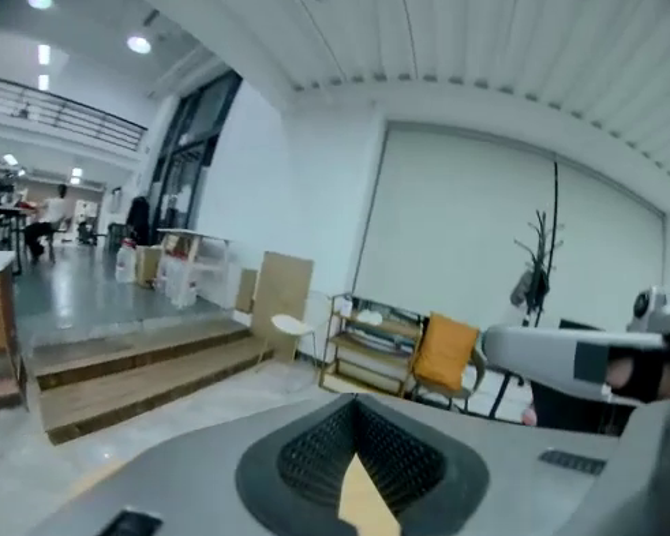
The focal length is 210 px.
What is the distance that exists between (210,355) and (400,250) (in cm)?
191.2

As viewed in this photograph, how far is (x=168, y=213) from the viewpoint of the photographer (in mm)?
3795

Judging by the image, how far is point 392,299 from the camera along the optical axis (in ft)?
6.18

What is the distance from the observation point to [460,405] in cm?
133.6

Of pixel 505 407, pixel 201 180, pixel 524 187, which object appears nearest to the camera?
pixel 505 407

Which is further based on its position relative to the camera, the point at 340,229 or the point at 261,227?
the point at 261,227

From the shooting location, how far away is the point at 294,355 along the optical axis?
75.15 inches

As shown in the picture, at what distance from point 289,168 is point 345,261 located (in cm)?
125.2

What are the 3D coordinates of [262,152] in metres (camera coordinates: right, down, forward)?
(-0.904, -1.449, 2.408)

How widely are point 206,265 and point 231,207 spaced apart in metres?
0.91

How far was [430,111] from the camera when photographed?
5.559 feet

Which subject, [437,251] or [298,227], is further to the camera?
[298,227]

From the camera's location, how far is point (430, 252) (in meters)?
1.79

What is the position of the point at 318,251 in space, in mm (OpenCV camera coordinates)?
(-158, -158, 1994)

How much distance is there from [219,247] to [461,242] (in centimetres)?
267.9

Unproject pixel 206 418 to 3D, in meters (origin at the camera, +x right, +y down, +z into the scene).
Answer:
(-0.807, 0.878, 0.964)

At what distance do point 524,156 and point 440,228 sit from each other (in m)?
1.22

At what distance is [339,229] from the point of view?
6.337 ft

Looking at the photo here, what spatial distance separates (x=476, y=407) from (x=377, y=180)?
7.647 ft

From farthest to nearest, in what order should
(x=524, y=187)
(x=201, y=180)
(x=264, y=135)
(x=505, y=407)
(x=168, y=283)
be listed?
(x=201, y=180) → (x=264, y=135) → (x=168, y=283) → (x=524, y=187) → (x=505, y=407)

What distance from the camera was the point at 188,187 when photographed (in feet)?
11.66

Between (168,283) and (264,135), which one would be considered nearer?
(168,283)

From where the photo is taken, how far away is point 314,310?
6.433 ft
